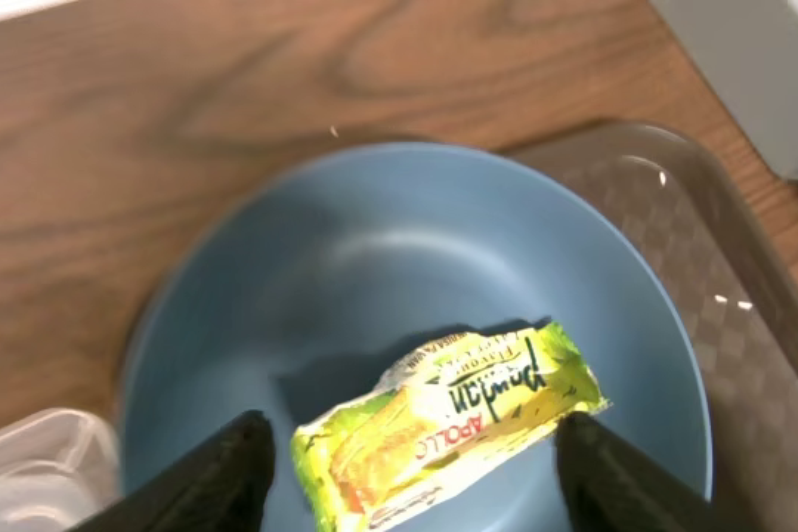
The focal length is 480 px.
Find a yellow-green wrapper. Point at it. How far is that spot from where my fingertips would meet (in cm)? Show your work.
Where the fingertips would meet: at (408, 437), depth ≈ 9.5 cm
Yellow-green wrapper: at (473, 396), depth ≈ 18.9 cm
Forward = object depth - fingertip depth = 18.9 - 9.5 = 9.4 cm
Right of the fingertips ≈ 2.5 cm
Down from the fingertips ≈ 1.7 cm
Distance = √(forward² + right² + down²) = √(9.4² + 2.5² + 1.7²) = 9.9 cm
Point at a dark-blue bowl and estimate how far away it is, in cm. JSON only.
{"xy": [411, 241], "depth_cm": 22.2}
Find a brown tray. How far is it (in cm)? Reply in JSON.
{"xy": [788, 407], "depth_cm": 22.5}
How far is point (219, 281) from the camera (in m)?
0.197
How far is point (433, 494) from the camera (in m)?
0.179
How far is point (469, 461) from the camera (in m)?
0.183
